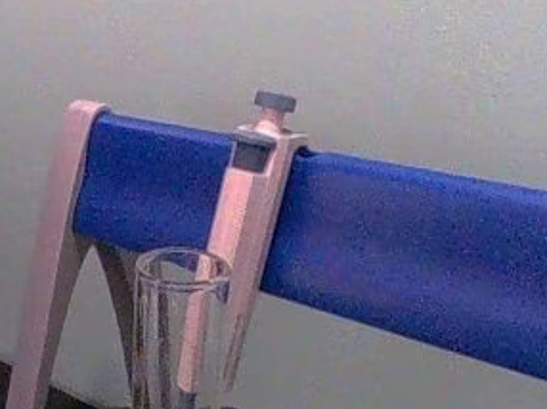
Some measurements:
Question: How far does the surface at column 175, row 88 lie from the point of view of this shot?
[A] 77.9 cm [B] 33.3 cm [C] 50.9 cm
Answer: [C] 50.9 cm

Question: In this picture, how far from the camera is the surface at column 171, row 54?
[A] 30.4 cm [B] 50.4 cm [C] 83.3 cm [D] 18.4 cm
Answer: [B] 50.4 cm

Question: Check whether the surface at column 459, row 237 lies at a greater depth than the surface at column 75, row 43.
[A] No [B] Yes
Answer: [A] No

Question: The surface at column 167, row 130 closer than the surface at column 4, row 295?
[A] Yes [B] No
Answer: [A] Yes

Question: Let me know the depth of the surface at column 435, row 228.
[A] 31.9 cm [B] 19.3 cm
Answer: [A] 31.9 cm

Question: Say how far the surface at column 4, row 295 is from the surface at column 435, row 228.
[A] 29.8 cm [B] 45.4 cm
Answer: [B] 45.4 cm

